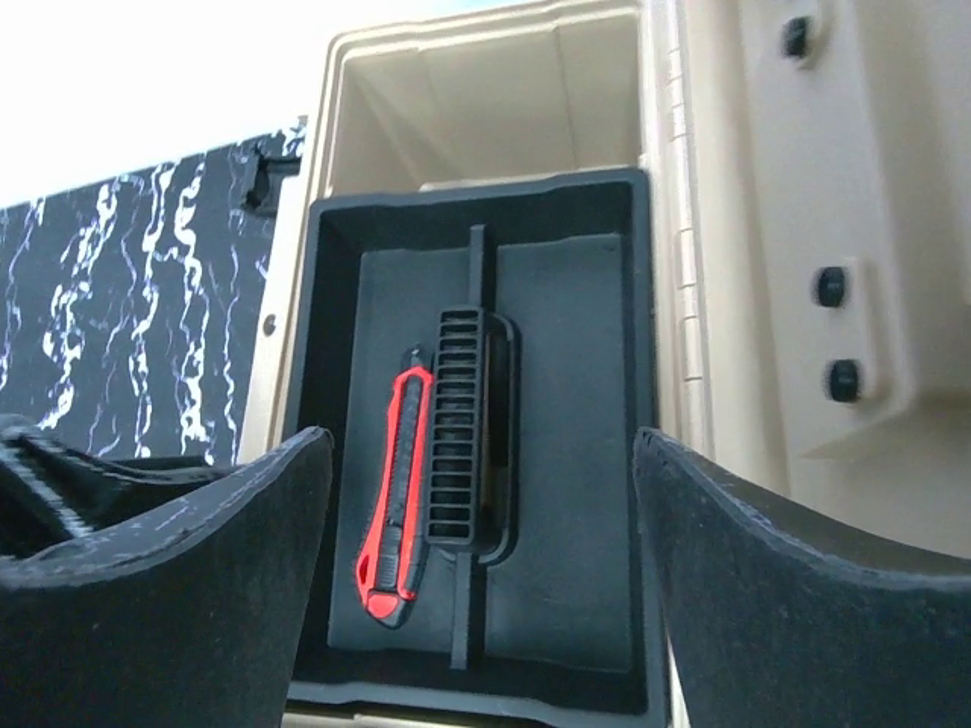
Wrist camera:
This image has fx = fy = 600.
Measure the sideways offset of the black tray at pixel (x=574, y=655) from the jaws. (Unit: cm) Approximately 4.5 centimetres right.
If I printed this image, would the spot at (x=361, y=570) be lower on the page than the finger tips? Yes.
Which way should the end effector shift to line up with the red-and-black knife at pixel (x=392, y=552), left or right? Left, that's it.
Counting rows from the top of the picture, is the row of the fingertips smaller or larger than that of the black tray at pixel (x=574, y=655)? The row number is smaller for the fingertips.
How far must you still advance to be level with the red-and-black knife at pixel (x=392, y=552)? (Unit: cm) Approximately 5.3 centimetres.
